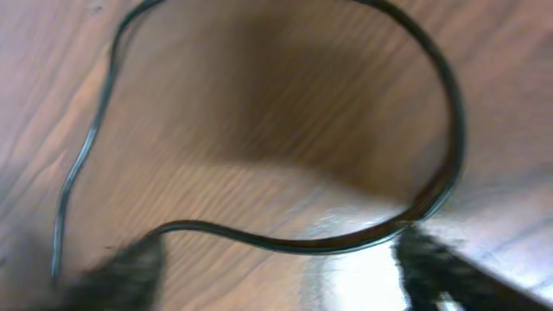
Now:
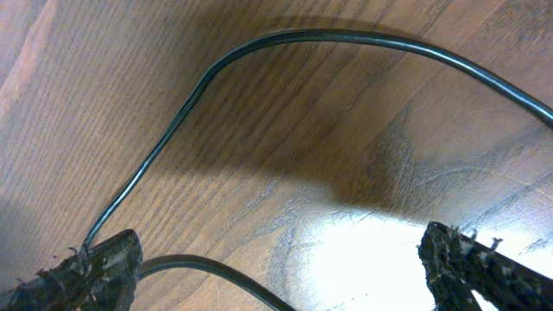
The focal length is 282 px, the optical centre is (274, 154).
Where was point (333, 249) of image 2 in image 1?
[369, 257]
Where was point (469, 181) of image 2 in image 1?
[506, 201]
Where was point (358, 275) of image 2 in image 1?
[392, 284]
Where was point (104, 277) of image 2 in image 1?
on the gripper
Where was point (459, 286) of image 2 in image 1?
on the gripper
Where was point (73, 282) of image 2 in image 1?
on the gripper
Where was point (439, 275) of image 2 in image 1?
on the gripper
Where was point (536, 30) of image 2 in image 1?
out of view
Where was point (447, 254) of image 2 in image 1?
on the gripper
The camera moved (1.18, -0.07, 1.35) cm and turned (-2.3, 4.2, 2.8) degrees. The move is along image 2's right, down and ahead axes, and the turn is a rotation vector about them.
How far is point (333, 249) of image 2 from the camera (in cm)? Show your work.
In image 1: (369, 257)
Lens distortion: small
With the camera's turn undone = (369, 257) rotated by (2.3, -4.2, -2.8) degrees = (350, 238)
Disparity in x = 350 - 333 = 17 px
Pixels from centre = 350 - 274 = 76 px
Depth = (focal length · move right - pixels from centre · move ahead) / disparity = (282 · 1.18 - 76 · 1.35) / 17 = (332.76 - 102.6) / 17 = 230.16 / 17 = 13.5 cm
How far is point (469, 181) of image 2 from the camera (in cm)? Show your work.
In image 1: (506, 201)
Lens distortion: small
With the camera's turn undone = (506, 201) rotated by (2.3, -4.2, -2.8) degrees = (474, 177)
Disparity in x = 474 - 469 = 5 px, too small to triangulate
Depth by eye ≈ 11.5 cm
